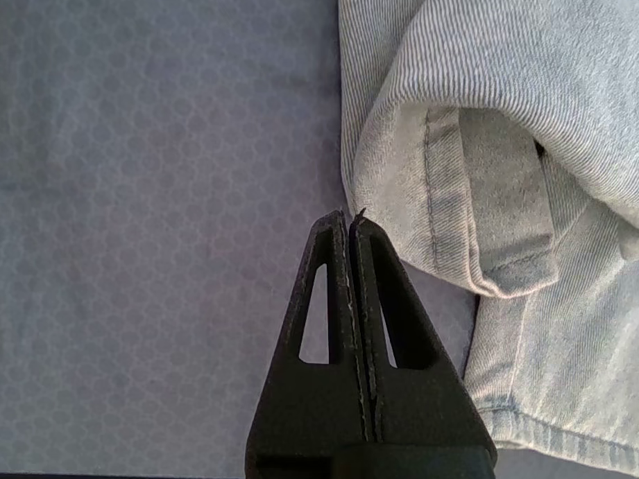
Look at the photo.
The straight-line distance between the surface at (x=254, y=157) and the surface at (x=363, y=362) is 115 millimetres.
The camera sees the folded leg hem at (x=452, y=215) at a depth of 190 millimetres.
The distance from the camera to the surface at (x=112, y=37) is 155 millimetres.
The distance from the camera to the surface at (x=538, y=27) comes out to 139 millimetres.
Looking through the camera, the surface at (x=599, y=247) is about 211 millimetres away.
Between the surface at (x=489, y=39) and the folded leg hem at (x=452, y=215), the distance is 73 millimetres.
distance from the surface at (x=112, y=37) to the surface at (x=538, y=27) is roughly 141 millimetres
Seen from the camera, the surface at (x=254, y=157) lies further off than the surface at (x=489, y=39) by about 41 millimetres.
